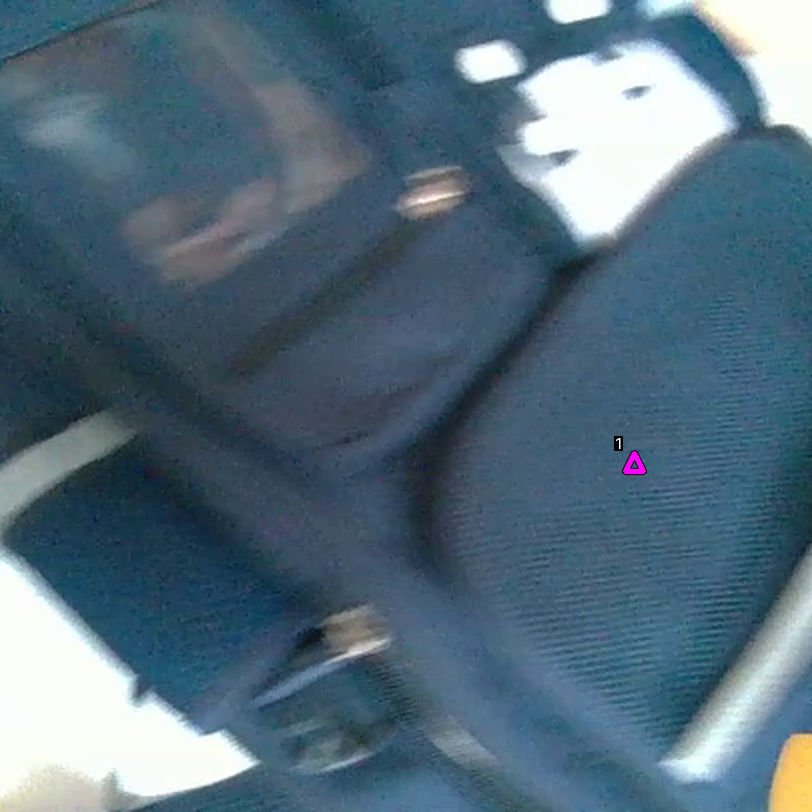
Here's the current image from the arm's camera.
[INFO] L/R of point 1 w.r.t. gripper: Right.
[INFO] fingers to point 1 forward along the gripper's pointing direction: 15.1 centimetres.
